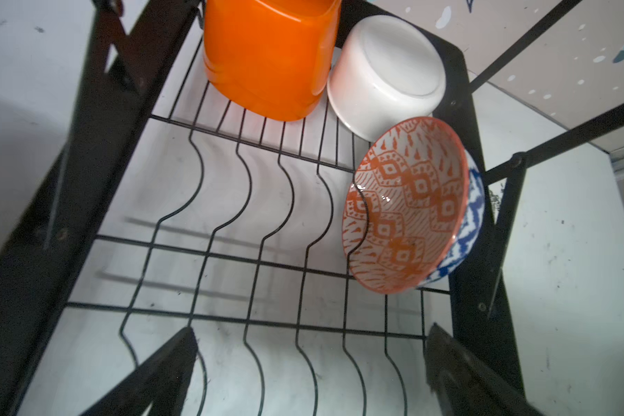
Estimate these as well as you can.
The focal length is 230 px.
If you counted objects on each side of the photo's vertical midline, which side's count, left or right, would leave out the patterned bowl at x=408, y=205?
left
Does a leftward nudge carry the patterned bowl at x=408, y=205 away from the centre or toward the centre of the image?
toward the centre
